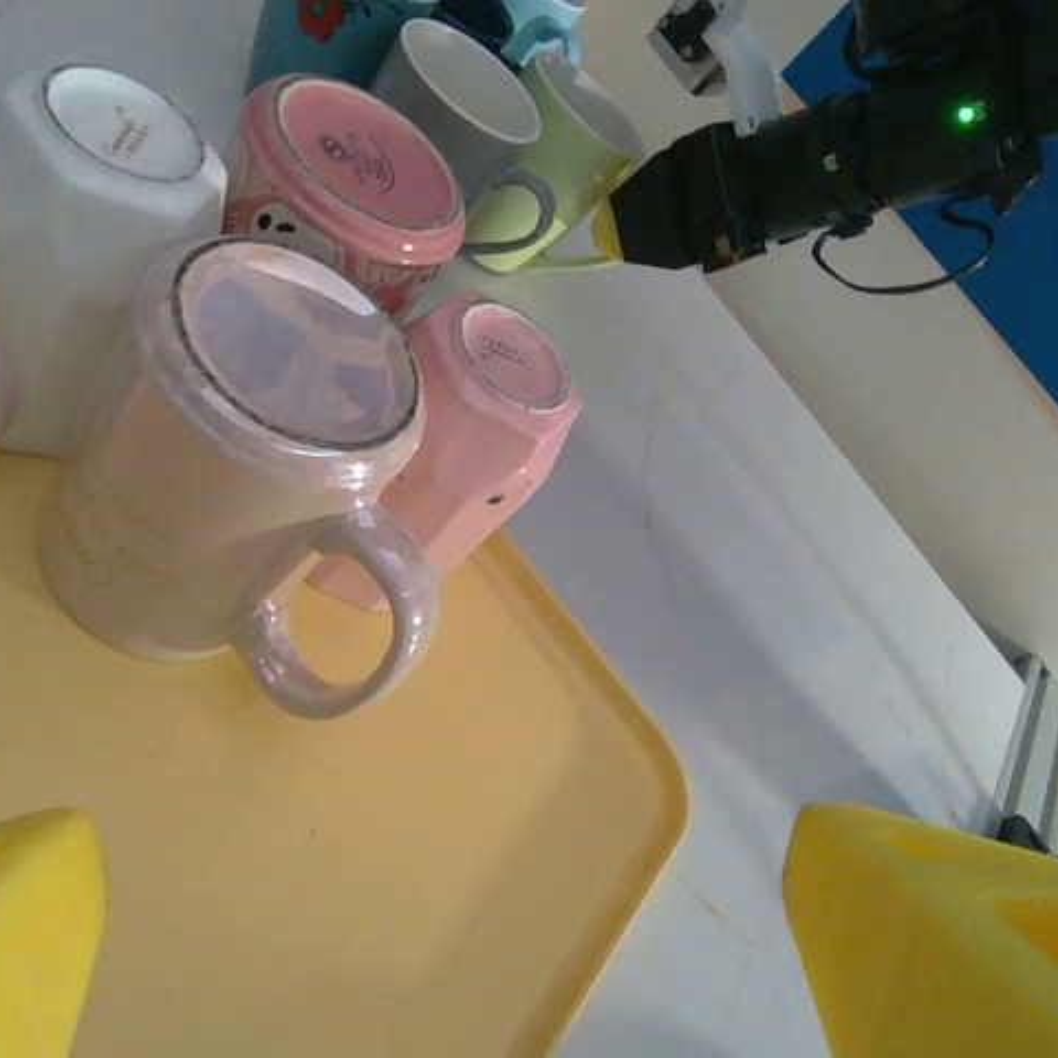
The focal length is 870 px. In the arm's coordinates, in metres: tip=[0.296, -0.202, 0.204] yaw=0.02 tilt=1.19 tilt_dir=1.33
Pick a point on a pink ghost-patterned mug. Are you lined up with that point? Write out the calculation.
Pink ghost-patterned mug: at (338, 181)
Spot straight below the gripper: (56, 1053)
Error right in the picture ≈ 0.004 m
Error up in the picture ≈ 0.235 m
Picture right, in the arm's axes = (cos(yaw), sin(yaw)) = (cos(0.02), sin(0.02)) = (1.000, 0.020)
Picture up, in the arm's axes = (-sin(yaw), cos(yaw)) = (-0.020, 1.000)
Move = error right × picture right + error up × picture up = 0.004 × (1.000, 0.020) + 0.235 × (-0.020, 1.000) = (-0.001, 0.235) m
Target = tip + move = (0.296, -0.202) + (-0.001, 0.235) = (0.295, 0.033) m
Length of the move = √((-0.001)² + 0.235²) = 0.235 m
Lined up (within 0.02 m)? 0.235 ≥ 0.02, so no
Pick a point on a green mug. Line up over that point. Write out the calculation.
Green mug: at (589, 148)
Spot straight below the gripper: (56, 1053)
Error right in the picture ≈ 0.143 m
Error up in the picture ≈ 0.404 m
Picture right, in the arm's axes = (cos(yaw), sin(yaw)) = (cos(0.02), sin(0.02)) = (1.000, 0.020)
Picture up, in the arm's axes = (-sin(yaw), cos(yaw)) = (-0.020, 1.000)
Move = error right × picture right + error up × picture up = 0.143 × (1.000, 0.020) + 0.404 × (-0.020, 1.000) = (0.135, 0.407) m
Target = tip + move = (0.296, -0.202) + (0.135, 0.407) = (0.431, 0.205) m
Length of the move = √(0.135² + 0.407²) = 0.429 m
Already lined up (within 0.02 m)? 0.429 ≥ 0.02, so no
